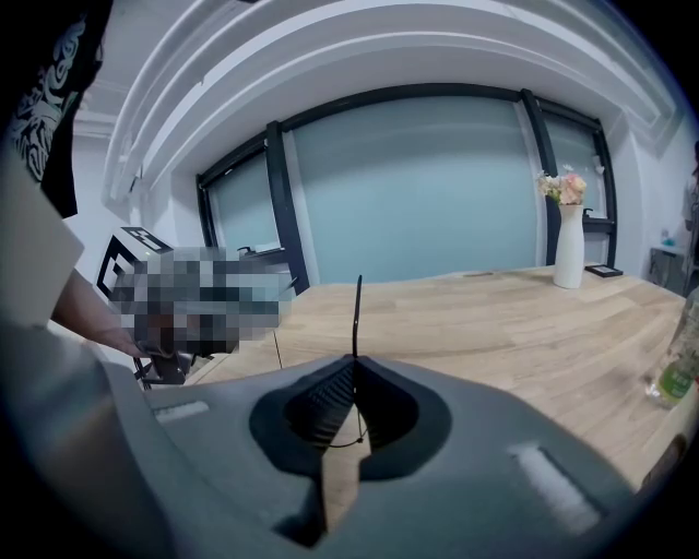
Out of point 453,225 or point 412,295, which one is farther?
point 453,225

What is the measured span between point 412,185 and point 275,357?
0.986 metres

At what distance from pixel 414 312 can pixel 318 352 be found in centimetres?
23.8

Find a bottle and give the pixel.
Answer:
[679,366]

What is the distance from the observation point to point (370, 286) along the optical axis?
626 mm

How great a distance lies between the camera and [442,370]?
0.674 ft

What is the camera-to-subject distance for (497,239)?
784 mm

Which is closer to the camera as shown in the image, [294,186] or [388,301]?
[388,301]

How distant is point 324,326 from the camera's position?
1.291 ft

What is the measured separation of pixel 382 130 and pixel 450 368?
1128mm

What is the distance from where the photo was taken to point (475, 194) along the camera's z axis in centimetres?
75.1

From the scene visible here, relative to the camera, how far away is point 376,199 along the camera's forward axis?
0.898 meters

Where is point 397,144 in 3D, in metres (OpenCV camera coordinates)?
(0.254, -0.744, 0.776)

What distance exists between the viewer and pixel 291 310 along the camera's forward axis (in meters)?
0.523

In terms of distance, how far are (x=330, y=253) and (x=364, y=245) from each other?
0.231 m

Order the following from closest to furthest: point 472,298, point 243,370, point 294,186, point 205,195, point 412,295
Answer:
point 243,370 < point 472,298 < point 412,295 < point 294,186 < point 205,195

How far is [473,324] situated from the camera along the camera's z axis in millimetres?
284

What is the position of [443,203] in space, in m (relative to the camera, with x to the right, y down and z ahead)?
(0.513, -0.405, 0.813)
